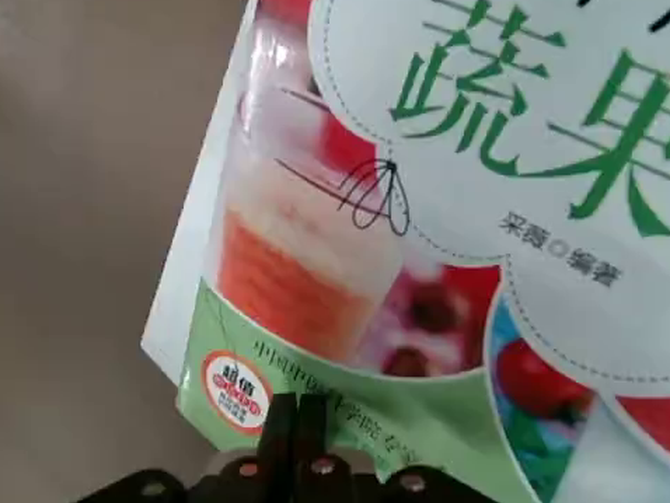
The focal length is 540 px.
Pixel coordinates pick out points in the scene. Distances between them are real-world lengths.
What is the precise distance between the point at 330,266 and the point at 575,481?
7.1 centimetres

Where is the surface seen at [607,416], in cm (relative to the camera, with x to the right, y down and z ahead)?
(5.4, 3.3, 10.9)

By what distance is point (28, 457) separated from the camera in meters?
0.426

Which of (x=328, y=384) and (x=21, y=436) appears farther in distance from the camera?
(x=21, y=436)

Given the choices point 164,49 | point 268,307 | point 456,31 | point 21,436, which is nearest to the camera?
point 456,31

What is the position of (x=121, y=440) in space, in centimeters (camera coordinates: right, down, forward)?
(-13.3, 11.8, 34.1)

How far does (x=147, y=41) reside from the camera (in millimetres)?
224

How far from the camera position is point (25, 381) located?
0.388 metres

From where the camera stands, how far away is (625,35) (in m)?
0.090

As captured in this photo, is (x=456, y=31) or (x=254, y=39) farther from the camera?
(x=254, y=39)

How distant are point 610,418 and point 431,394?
3.9 cm

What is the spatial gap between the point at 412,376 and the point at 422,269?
2.7 centimetres

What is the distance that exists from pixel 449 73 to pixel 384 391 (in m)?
0.078

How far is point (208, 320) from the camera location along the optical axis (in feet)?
0.553

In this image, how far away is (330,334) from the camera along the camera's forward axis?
0.142 meters

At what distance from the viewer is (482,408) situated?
124mm

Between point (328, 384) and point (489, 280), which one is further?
point (328, 384)

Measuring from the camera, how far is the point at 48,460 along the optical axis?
0.408 meters

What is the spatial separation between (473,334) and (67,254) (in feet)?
0.859

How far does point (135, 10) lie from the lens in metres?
0.222

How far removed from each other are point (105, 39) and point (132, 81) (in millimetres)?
23

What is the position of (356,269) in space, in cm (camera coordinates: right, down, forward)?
(0.5, 0.4, 13.3)

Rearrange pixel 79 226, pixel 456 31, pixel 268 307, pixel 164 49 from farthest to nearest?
1. pixel 79 226
2. pixel 164 49
3. pixel 268 307
4. pixel 456 31
